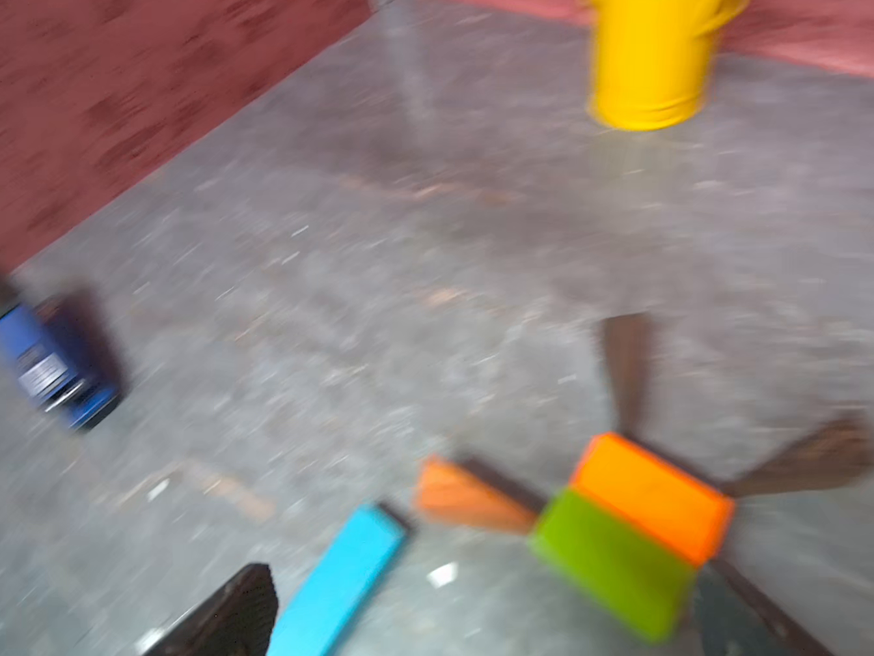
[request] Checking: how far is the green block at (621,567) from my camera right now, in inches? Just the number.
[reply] 7.2
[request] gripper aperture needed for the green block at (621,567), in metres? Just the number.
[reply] 0.032
